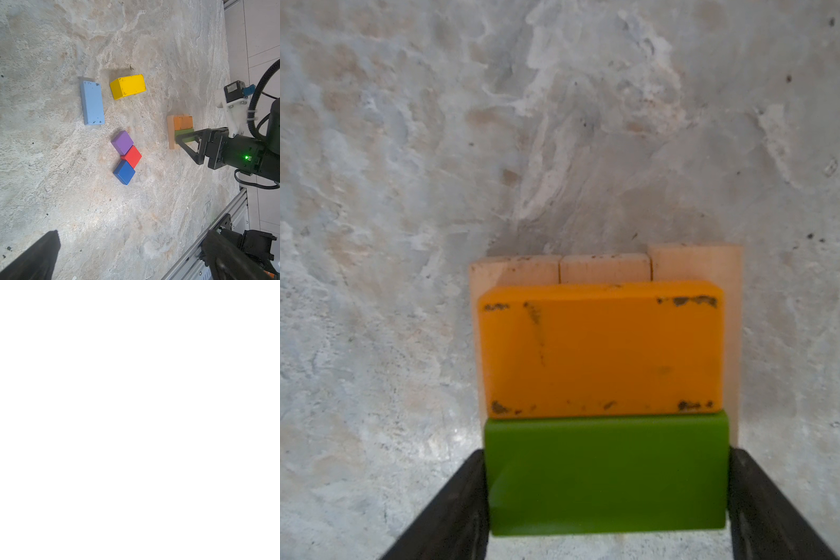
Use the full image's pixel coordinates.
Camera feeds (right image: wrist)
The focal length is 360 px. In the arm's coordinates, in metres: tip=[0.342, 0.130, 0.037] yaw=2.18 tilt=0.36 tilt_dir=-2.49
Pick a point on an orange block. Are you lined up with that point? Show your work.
Orange block: at (600, 347)
Going straight down, the gripper lands at: (604, 471)
Offset right in the picture ~ -0.001 m
Offset up in the picture ~ 0.034 m
Picture right, in the arm's axes = (cos(yaw), sin(yaw)) = (cos(2.18), sin(2.18)) = (-0.572, 0.820)
Picture up, in the arm's axes = (-sin(yaw), cos(yaw)) = (-0.820, -0.572)
Move = offset right * picture right + offset up * picture up = -0.001 * (-0.572, 0.820) + 0.034 * (-0.820, -0.572) = (-0.027, -0.020) m
Target = tip + move = (0.342, 0.130) + (-0.027, -0.020) = (0.315, 0.110) m
Distance to move = sqrt((-0.027)**2 + (-0.020)**2) = 0.034 m
Lined up (within 0.02 m)? 0.034 >= 0.02, so no
